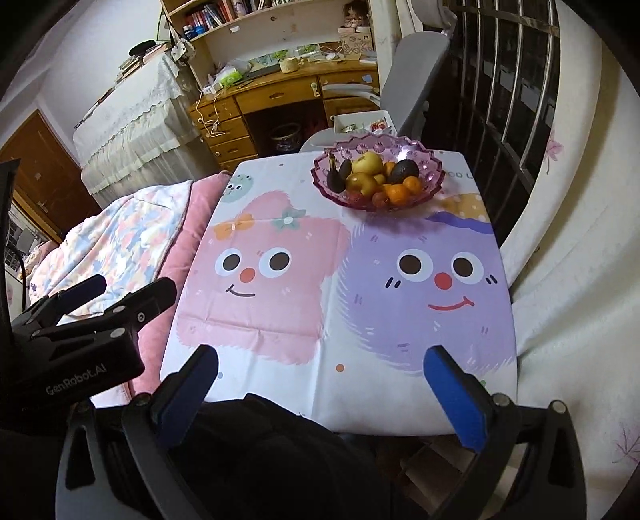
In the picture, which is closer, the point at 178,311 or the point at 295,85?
the point at 178,311

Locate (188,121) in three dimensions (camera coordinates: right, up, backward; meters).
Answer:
(-0.906, 1.054, -1.245)

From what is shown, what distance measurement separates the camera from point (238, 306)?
0.45m

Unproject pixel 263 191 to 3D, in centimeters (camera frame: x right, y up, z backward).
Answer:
(-15.0, 21.9, -59.8)

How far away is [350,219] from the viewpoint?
49.3 centimetres

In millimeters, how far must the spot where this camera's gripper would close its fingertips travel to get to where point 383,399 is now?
260

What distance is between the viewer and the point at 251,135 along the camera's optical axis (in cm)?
135.1

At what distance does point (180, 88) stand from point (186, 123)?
0.898 ft

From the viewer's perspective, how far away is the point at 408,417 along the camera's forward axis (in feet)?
0.99

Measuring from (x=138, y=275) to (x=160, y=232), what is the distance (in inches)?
7.63

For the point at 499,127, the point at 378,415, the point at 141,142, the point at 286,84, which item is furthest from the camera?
the point at 141,142

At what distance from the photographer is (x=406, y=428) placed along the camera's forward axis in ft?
0.96

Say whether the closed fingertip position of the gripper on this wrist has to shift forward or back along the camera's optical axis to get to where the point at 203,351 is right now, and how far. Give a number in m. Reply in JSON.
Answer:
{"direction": "back", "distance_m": 0.026}

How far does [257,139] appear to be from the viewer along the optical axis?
4.669 ft

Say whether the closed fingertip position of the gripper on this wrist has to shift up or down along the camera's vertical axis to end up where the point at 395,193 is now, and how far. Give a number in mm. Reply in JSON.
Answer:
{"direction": "up", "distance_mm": 189}

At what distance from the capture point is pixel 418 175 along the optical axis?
0.46 meters

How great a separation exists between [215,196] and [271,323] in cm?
67.4

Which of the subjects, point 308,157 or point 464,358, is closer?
point 464,358

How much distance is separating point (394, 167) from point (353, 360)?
0.39 metres

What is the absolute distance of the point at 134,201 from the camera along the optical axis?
99.6 cm

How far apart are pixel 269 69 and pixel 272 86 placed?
0.30 meters

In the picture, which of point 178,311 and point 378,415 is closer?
point 378,415

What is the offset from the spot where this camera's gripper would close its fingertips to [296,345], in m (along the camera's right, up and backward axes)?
(-0.042, -0.078, -0.262)

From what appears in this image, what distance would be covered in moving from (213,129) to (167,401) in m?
1.68

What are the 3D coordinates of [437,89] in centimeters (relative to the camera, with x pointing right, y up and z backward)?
(46.0, 73.4, -67.5)

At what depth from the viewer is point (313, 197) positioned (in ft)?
1.79

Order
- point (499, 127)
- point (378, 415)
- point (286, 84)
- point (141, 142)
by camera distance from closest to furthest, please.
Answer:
point (378, 415)
point (499, 127)
point (286, 84)
point (141, 142)
